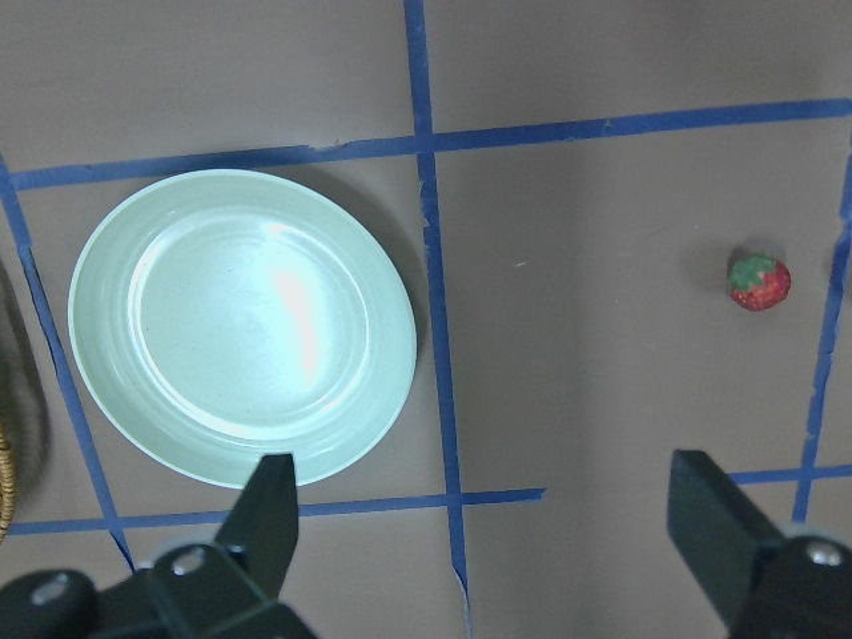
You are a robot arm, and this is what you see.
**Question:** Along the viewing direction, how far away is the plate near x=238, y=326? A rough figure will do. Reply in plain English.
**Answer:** About 37 cm.

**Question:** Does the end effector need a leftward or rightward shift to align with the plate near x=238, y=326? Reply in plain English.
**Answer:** Left, that's it.

